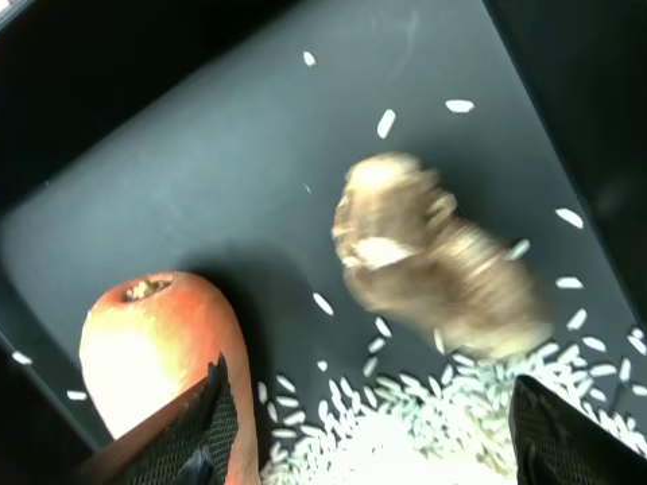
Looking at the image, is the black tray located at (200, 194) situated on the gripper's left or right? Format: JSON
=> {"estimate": "left"}
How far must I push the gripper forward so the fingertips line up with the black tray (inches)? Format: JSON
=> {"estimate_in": 1.5}
